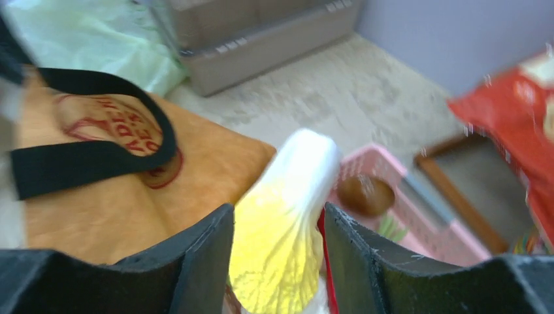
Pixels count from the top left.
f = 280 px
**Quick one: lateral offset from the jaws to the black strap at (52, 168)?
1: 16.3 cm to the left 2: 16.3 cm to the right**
1

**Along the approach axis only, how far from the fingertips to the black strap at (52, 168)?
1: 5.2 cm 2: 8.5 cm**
1

